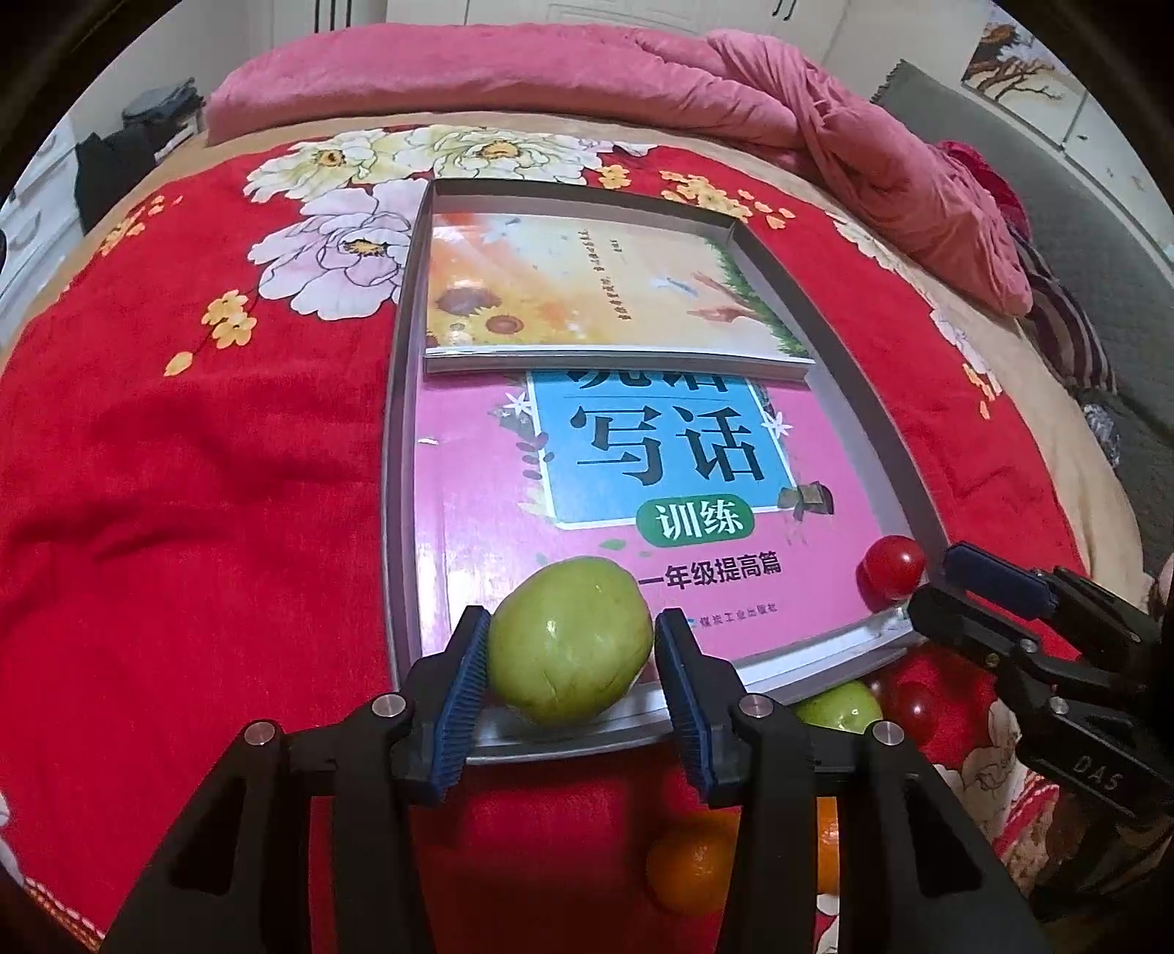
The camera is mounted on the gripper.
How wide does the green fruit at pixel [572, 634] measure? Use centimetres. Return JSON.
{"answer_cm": 3.7}
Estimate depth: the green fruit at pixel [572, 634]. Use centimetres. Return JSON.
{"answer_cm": 10.1}
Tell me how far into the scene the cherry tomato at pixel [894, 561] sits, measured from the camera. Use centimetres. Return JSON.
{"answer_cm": 15.6}
